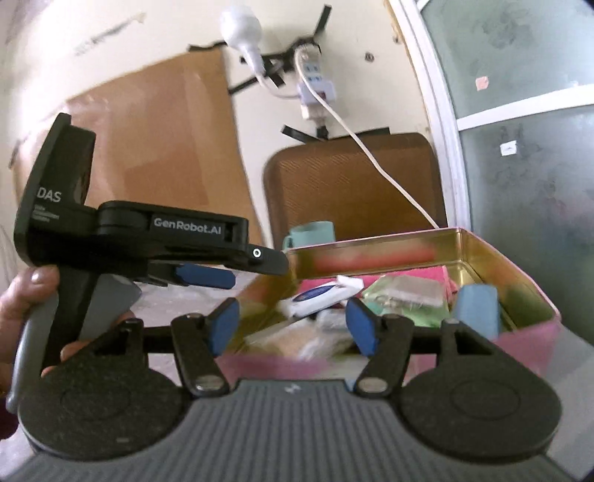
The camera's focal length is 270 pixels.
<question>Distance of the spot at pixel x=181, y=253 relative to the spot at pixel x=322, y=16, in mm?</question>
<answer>About 629 mm, straight-line.</answer>
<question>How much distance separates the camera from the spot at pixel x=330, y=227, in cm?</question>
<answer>The depth is 50.2 cm.</answer>
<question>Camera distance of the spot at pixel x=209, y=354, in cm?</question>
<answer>It's about 7.0 cm away.</answer>
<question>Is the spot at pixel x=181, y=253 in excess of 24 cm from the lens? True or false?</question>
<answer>False</answer>
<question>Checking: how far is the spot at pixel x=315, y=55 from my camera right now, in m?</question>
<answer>Its depth is about 0.449 m.</answer>
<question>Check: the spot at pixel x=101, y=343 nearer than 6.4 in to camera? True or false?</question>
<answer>True</answer>
